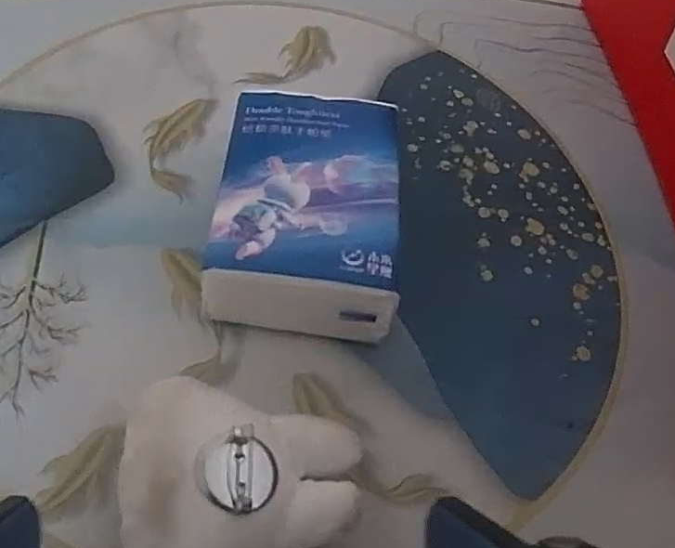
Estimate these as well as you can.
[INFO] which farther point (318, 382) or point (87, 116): Point (87, 116)
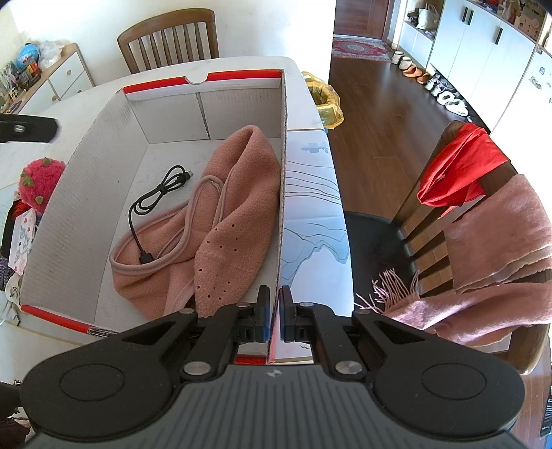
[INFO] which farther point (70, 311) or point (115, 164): Point (115, 164)
